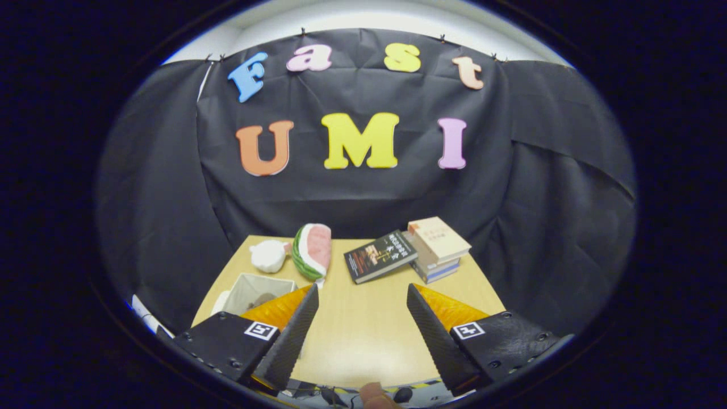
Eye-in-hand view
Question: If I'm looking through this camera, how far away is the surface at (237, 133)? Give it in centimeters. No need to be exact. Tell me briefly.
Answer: The surface at (237, 133) sits 70 cm from the camera.

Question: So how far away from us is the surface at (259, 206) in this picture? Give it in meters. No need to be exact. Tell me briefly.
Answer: The surface at (259, 206) lies at roughly 0.89 m from the camera.

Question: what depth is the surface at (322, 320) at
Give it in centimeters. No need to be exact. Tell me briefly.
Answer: Seen from the camera, the surface at (322, 320) lies at a depth of 46 cm.

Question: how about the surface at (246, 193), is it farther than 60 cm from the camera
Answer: yep

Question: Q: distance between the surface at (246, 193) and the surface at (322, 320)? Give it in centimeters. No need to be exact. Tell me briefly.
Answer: The straight-line distance between the surface at (246, 193) and the surface at (322, 320) is 83 cm.

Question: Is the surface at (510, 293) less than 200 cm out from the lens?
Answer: yep

